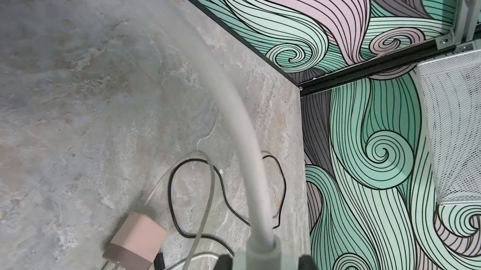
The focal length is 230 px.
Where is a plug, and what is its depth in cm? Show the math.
Location: (132, 248)
Edge pixels: (112, 239), (149, 267)
Span in pixels = √((149 − 112)² + (267 − 239)²) = 46 px
Physical span ≈ 4.6 cm
Depth = focal length × physical span / span in pixels = 230 × 4.6 / 46 = 23.0 cm
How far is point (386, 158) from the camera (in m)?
0.579
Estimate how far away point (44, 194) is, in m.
0.196
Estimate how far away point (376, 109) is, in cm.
61.2
